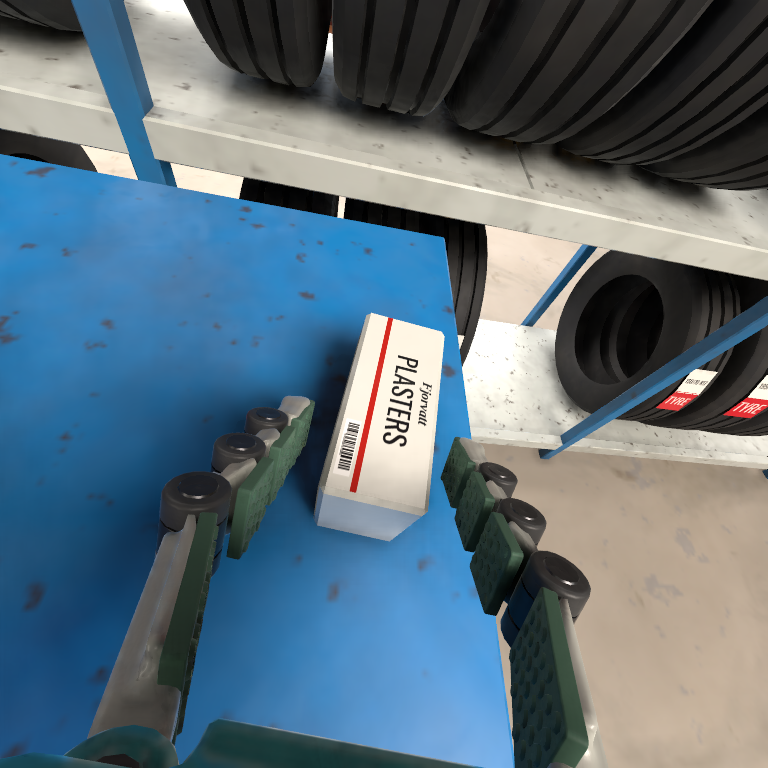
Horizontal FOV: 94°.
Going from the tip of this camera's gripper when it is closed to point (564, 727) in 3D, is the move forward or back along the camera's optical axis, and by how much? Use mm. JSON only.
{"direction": "back", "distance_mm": 90}

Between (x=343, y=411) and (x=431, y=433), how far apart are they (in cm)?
3.6

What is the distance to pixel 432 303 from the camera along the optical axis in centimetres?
27.3

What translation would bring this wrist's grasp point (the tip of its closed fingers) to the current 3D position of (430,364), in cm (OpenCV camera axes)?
(2.3, -3.9, 1.5)

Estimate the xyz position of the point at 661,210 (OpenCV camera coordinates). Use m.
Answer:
(0.481, -0.300, 0.615)

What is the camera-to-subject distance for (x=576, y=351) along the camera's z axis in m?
1.44

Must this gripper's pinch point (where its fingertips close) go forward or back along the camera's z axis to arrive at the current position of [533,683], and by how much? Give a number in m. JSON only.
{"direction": "back", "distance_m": 0.075}

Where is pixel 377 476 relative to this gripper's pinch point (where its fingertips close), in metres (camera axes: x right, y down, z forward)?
(0.000, 0.003, -0.017)

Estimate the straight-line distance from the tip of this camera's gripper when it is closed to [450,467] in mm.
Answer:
34

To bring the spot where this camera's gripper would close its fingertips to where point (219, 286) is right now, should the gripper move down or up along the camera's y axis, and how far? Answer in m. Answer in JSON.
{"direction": "up", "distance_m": 0.096}

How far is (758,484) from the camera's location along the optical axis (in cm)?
147.7

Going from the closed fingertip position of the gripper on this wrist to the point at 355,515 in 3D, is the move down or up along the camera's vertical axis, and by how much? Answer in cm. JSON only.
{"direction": "down", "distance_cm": 2.2}

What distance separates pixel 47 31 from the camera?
52.4 cm

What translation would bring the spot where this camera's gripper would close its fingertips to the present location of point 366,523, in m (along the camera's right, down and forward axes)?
(-0.005, 0.029, 0.004)

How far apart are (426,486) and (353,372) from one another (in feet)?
0.18

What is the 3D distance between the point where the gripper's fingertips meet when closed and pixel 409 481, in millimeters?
20

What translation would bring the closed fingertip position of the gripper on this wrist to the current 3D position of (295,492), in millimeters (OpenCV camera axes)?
(-42, 24, 32)

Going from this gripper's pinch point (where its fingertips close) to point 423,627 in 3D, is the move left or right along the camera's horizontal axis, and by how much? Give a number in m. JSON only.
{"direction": "right", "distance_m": 0.020}

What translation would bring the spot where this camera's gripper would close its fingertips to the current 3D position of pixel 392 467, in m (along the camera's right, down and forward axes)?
(0.005, 0.001, -0.014)

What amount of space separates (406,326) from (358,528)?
0.10m
